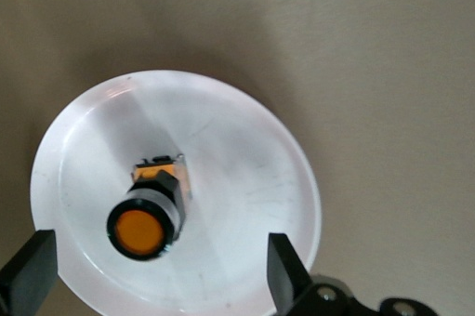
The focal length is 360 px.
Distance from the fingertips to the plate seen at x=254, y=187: 86 mm.
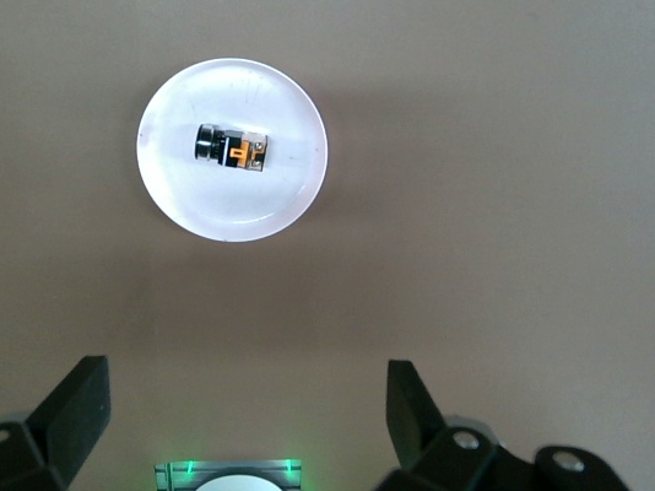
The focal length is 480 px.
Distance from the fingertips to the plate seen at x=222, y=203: 345 mm.
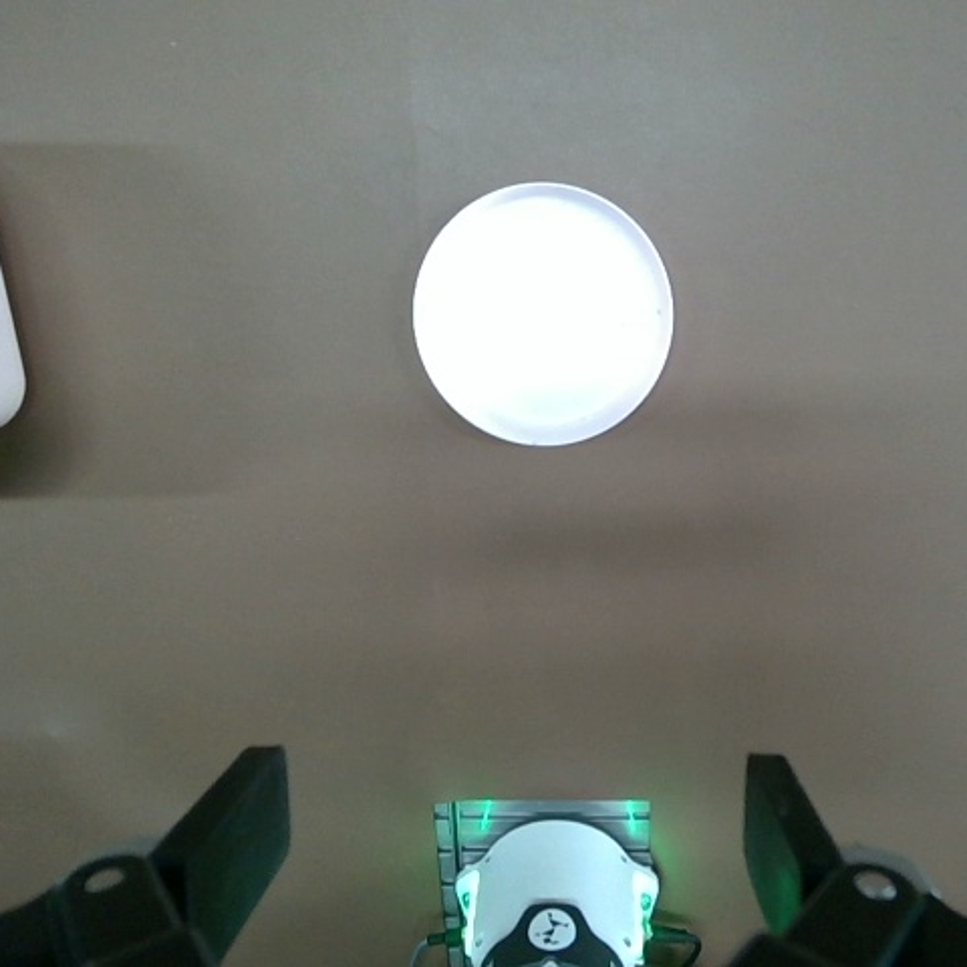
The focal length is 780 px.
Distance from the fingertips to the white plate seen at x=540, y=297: 450 mm.
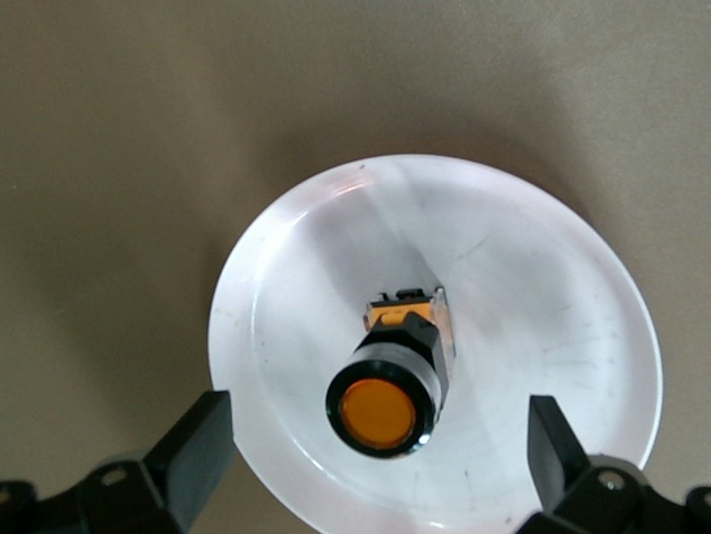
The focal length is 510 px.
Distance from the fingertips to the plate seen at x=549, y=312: 80 mm.
